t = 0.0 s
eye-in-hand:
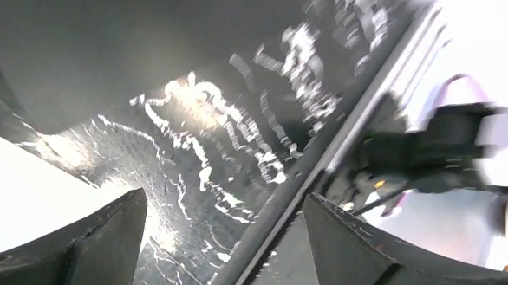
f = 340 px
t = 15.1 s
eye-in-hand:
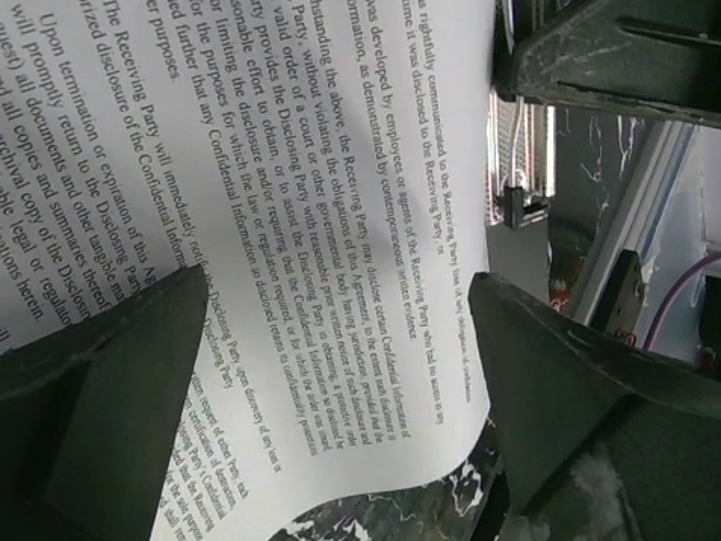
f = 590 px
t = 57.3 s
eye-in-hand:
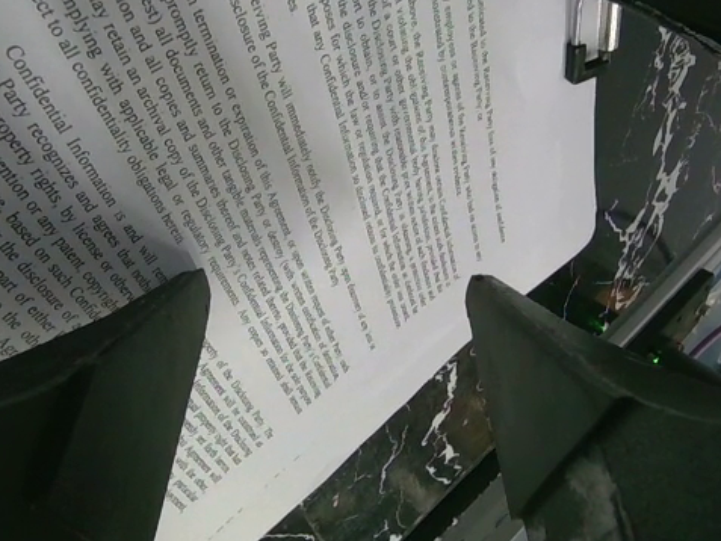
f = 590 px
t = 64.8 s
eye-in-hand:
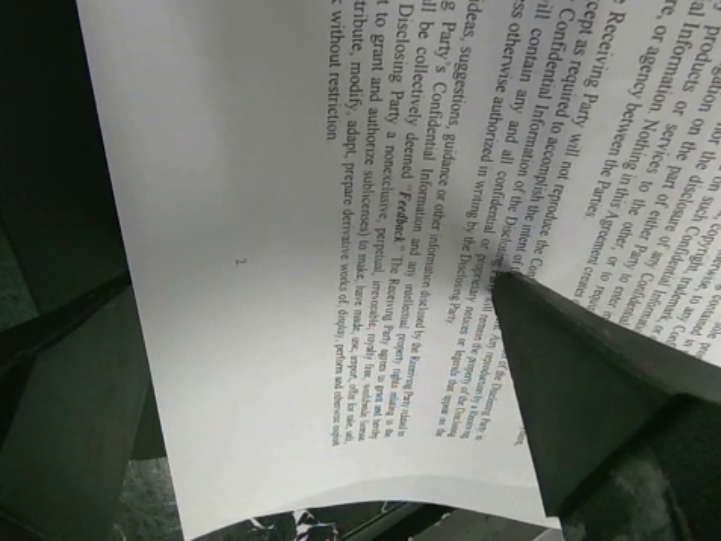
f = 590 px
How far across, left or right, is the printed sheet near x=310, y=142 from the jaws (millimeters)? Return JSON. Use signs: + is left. {"left_mm": 5}
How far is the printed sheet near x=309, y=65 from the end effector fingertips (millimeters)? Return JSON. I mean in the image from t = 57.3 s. {"value_mm": 55}
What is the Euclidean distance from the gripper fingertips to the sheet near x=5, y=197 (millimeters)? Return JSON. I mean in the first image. {"value_mm": 176}
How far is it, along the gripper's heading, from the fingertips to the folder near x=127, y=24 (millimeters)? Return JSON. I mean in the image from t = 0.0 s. {"value_mm": 181}
